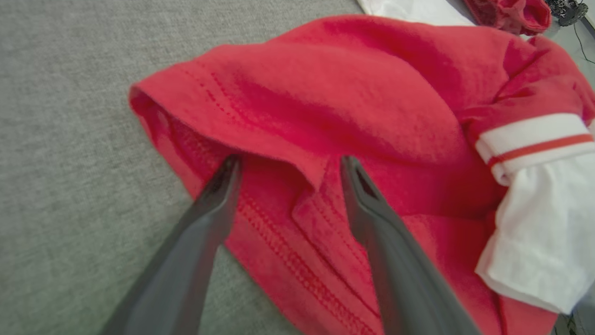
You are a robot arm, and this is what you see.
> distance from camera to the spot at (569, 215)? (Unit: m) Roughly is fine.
0.10 m
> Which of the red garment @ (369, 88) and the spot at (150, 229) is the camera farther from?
The red garment @ (369, 88)
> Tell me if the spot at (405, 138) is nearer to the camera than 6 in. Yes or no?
Yes
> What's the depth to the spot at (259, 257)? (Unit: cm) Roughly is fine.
10 cm
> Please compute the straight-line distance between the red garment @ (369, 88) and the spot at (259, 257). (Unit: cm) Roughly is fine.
8 cm
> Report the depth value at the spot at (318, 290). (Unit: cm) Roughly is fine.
10 cm
